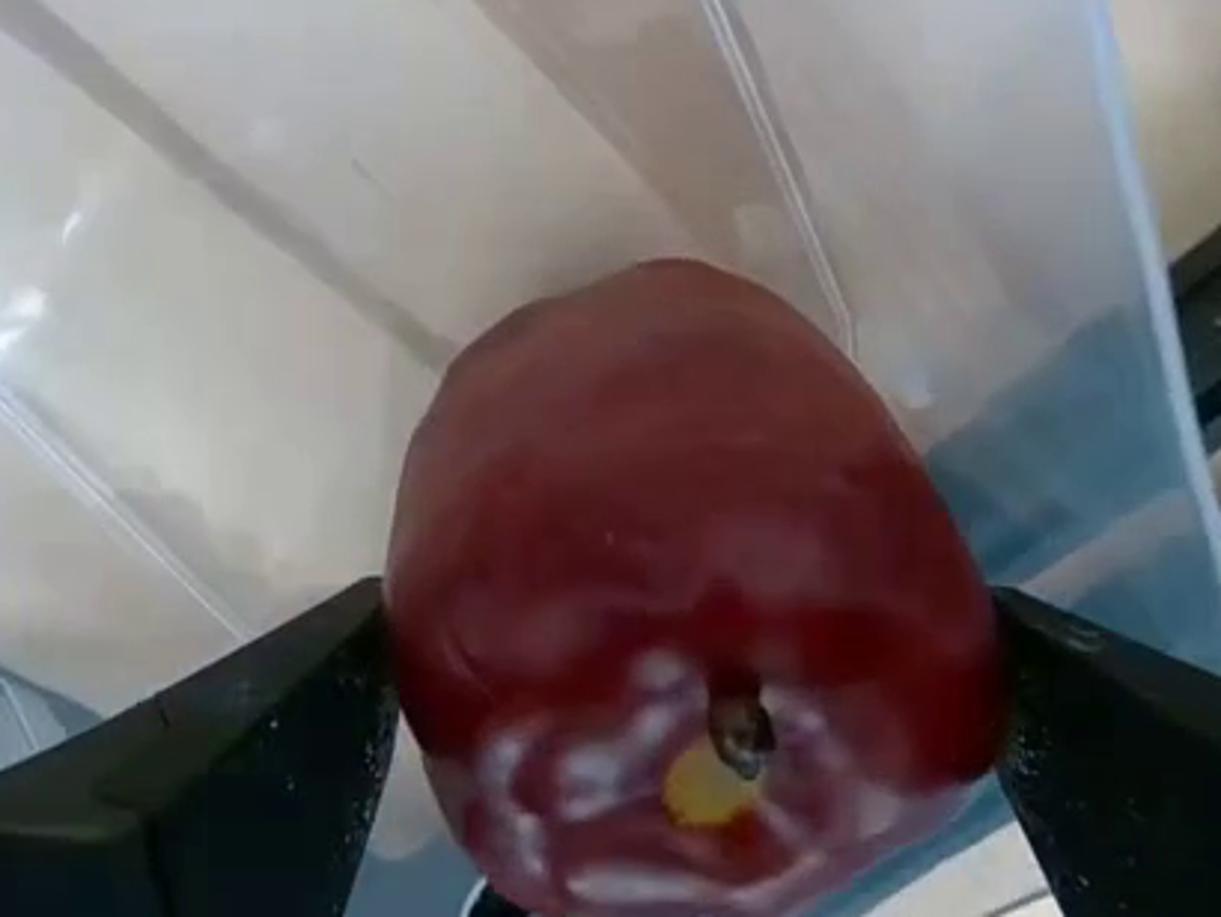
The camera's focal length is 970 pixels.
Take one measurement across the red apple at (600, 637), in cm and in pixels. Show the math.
True span ~ 5.3 cm
Opposite edges: (411, 732), (925, 475)
Apparent span = sqrt((925 - 411)**2 + (732 - 475)**2) = 575 px
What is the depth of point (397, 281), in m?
0.140
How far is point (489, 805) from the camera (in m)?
0.083
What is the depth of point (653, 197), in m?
0.135
